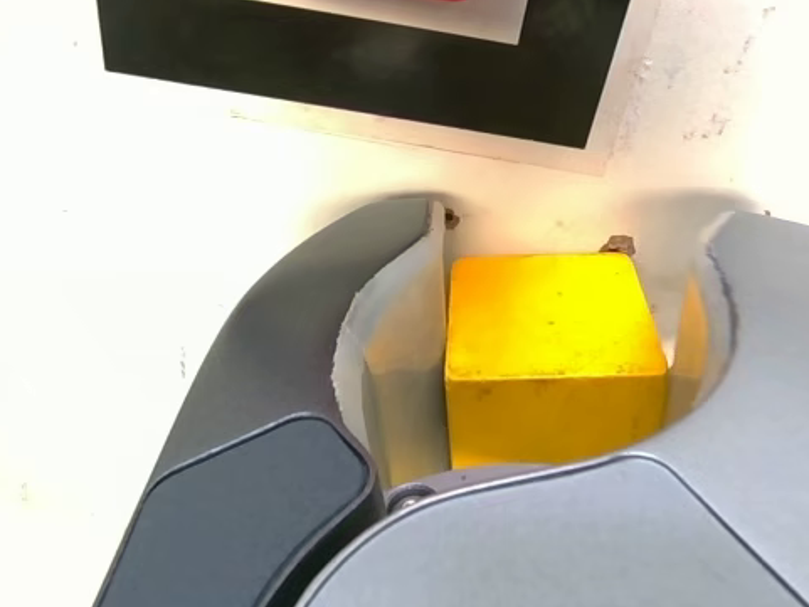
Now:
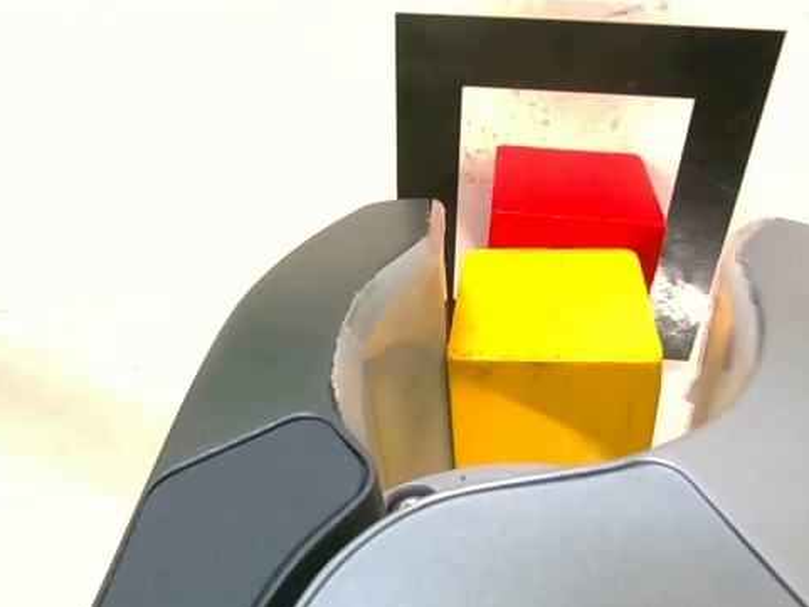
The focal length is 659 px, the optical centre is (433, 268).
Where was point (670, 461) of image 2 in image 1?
on the gripper
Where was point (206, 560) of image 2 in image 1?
on the gripper
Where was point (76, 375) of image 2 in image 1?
out of view
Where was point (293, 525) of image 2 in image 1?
on the gripper
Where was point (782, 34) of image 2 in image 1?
out of view
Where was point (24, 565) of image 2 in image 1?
out of view
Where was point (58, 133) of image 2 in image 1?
out of view
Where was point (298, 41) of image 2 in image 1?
out of view
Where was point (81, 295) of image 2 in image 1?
out of view
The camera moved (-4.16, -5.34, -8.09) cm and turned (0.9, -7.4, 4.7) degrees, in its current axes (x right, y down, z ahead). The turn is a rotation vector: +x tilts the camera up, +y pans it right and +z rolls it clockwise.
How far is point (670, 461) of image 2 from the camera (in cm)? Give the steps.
Same point in image 1: it moves with the camera, so can't triangulate
Estimated depth ~ 6.1 cm
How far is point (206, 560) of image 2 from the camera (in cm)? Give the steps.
Same point in image 1: it moves with the camera, so can't triangulate
Estimated depth ~ 6.2 cm
